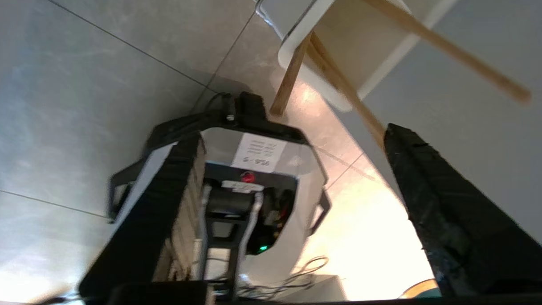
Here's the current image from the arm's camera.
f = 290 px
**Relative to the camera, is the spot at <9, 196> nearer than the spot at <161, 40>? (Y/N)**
N

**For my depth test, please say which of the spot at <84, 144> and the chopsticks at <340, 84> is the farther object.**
the spot at <84, 144>

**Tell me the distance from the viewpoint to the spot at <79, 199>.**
95.1 centimetres

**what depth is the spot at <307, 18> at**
18.8 centimetres

